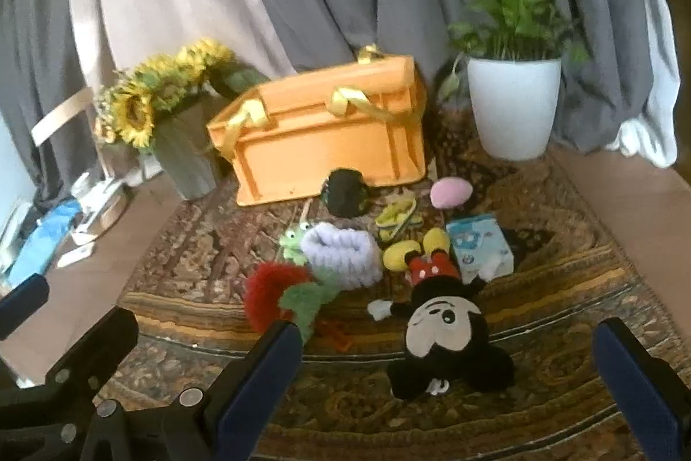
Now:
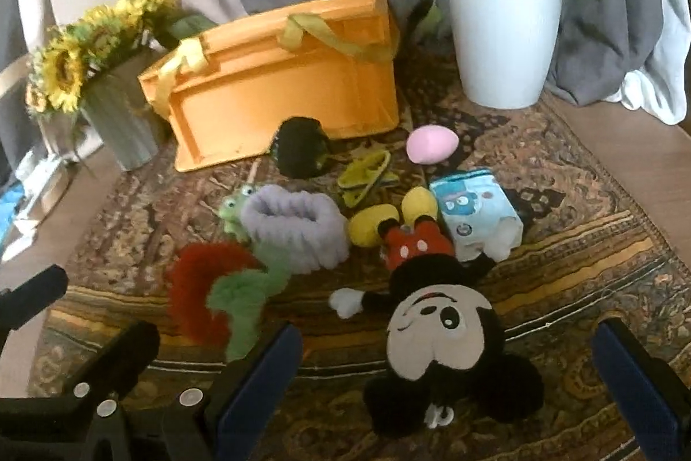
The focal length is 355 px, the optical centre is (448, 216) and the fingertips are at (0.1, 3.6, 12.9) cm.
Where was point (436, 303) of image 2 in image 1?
[440, 307]
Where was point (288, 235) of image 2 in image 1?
[338, 261]
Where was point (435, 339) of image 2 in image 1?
[437, 330]
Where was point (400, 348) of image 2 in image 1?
[413, 336]
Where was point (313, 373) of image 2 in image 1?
[353, 359]
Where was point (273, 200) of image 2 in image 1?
[326, 235]
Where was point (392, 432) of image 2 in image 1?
[405, 400]
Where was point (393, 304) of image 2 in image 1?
[411, 311]
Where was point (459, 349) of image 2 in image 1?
[453, 337]
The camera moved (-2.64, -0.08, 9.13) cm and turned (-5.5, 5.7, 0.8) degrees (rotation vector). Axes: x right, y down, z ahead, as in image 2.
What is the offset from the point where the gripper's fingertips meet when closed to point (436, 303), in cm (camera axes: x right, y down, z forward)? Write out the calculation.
Match in image 1: (440, 307)
Lens distortion: small
Without the rotation = (440, 307) rotated by (5.5, -5.7, -0.8) degrees = (406, 272)
Shift in y = 272 - 303 = -31 px
Pixels from centre = 272 - 216 = 56 px
Depth = (focal length * move down - pixels from centre * move ahead) / shift = (355 * (-0.08) - 56 * 9.13) / (-31) = (-28.4 - 511.28) / (-31) = -539.68 / (-31) = 17.4 cm
Right of the camera = (x - centre x) * depth / focal length = (436 - 448) * 17.4 / 355 = -0.6 cm
Down from the camera = (y - centre y) * depth / focal length = (303 - 216) * 17.4 / 355 = 4.3 cm
Offset = (right, down, depth) - fingertips = (-0.6, 4.3, 17.4) - (0.1, 3.6, 12.9) = (-0.7, 0.7, 4.5) cm
Between the fingers? no
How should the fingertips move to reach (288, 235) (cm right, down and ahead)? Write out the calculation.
Match in image 1: (338, 261)
Lens distortion: too large to triangulate
Depth by eye ~ 22.6 cm
Right of the camera ~ -10.9 cm
Down from the camera ~ 1.3 cm
Offset = (right, down, depth) - fingertips = (-10.9, 1.3, 22.6) - (0.1, 3.6, 12.9) = (-11.0, -2.3, 9.7) cm
Between the fingers? no
